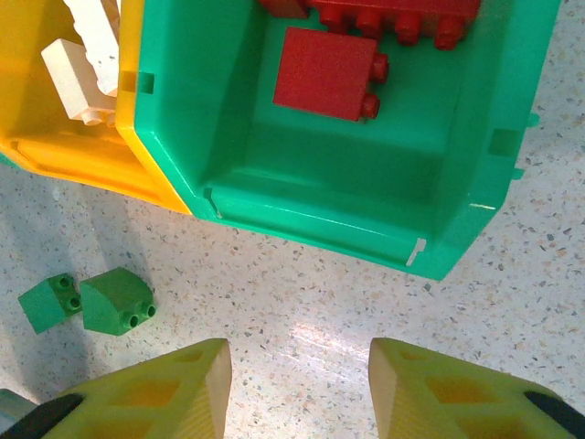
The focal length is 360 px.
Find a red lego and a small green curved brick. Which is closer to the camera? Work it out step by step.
Red lego: at (327, 69), depth: about 14.5 cm
Small green curved brick: at (116, 297), depth: about 21.7 cm
Comparison: 14.5 < 21.7
Closer to the camera: red lego
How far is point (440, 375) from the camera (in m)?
0.07
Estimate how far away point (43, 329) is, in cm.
25.8
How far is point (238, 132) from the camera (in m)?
0.18
